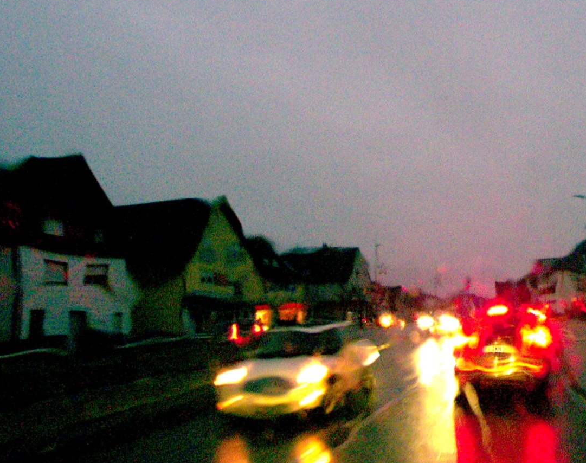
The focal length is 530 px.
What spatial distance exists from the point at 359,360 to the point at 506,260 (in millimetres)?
3237

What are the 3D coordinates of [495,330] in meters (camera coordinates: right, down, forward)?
(3.42, 1.63, 8.38)

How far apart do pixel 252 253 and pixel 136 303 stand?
11941mm

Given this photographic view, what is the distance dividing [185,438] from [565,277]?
243 ft

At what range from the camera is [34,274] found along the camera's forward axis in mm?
36620

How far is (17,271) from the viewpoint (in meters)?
35.7

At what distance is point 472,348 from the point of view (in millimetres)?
8480

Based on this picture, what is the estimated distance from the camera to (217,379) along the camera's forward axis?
38.9ft

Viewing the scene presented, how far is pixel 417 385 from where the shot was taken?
10387 mm

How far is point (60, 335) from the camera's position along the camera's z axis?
37529 mm

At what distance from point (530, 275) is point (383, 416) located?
342 centimetres

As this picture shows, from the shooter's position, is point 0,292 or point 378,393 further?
point 0,292

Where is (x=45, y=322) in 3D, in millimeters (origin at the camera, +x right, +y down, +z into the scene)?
(-13780, 5642, 36780)

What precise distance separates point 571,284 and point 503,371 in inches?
2798

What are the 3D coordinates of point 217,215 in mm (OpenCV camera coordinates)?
(-5998, -1240, 52812)

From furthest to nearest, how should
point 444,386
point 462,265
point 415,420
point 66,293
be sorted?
point 66,293
point 444,386
point 462,265
point 415,420

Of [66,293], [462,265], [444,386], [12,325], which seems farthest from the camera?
[66,293]

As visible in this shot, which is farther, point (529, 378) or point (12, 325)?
point (12, 325)

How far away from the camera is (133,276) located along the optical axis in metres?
48.1

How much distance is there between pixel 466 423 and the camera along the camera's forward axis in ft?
21.9

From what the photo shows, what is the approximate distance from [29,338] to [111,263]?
782cm

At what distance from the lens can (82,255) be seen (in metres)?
40.0

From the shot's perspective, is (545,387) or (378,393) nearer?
(545,387)
